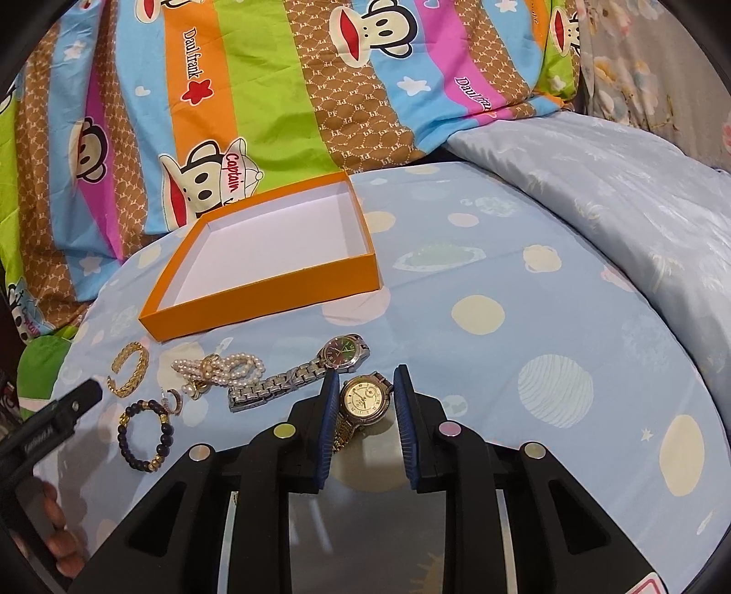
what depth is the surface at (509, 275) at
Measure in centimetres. 19.6 centimetres
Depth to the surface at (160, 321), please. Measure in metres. 0.193 metres
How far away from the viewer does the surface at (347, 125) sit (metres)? 0.441 metres
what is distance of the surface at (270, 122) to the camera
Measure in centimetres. 41.5 centimetres
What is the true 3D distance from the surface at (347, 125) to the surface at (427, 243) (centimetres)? 35.3 centimetres
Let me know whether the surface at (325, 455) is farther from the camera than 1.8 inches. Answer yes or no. yes
